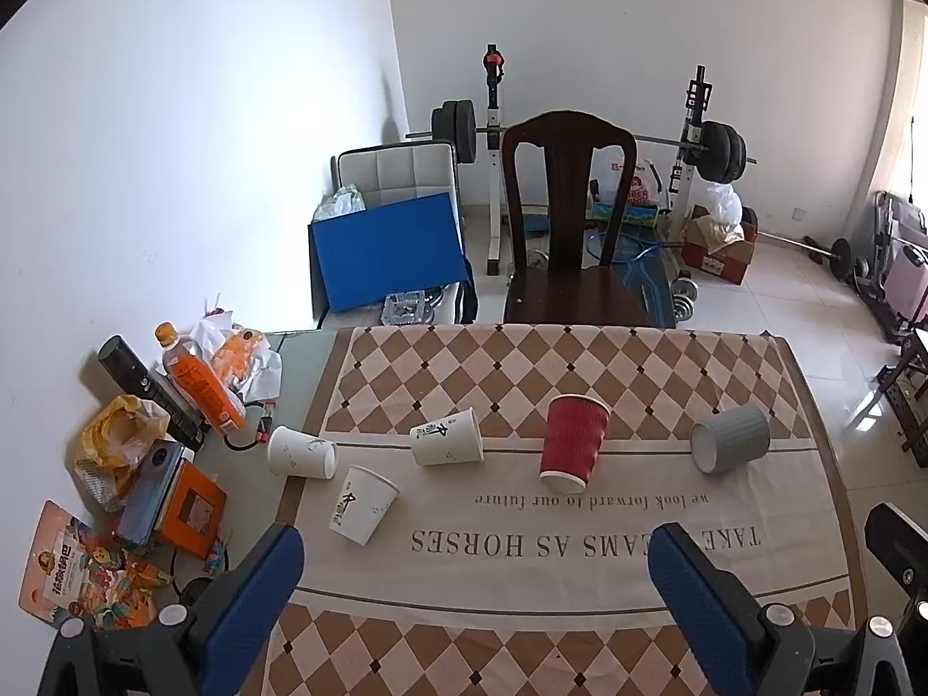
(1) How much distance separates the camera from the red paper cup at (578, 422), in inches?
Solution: Around 20.6 in
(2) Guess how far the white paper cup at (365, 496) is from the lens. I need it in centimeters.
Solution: Around 49.8 cm
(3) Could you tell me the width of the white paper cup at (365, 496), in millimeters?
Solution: Around 61 mm
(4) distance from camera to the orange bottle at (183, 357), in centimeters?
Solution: Around 49.7 cm
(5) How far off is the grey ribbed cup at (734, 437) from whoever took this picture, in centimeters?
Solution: Around 48.8 cm
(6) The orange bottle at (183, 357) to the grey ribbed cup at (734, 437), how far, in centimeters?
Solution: Around 77.6 cm
